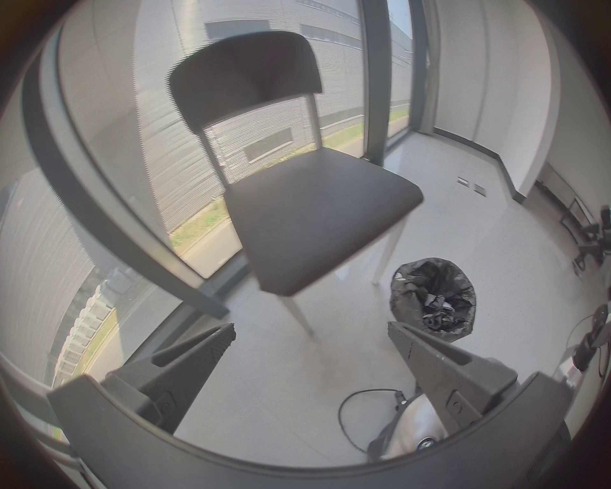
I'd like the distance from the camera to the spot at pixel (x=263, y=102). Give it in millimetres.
329 mm
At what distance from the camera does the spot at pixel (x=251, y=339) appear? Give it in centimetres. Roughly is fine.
57 cm
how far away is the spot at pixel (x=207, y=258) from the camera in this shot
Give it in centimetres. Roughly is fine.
66 cm
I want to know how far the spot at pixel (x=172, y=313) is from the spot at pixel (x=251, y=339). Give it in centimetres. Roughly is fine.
39 cm
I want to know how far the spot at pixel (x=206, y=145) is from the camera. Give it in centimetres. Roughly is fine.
35 cm
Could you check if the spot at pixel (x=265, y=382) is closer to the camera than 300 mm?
no
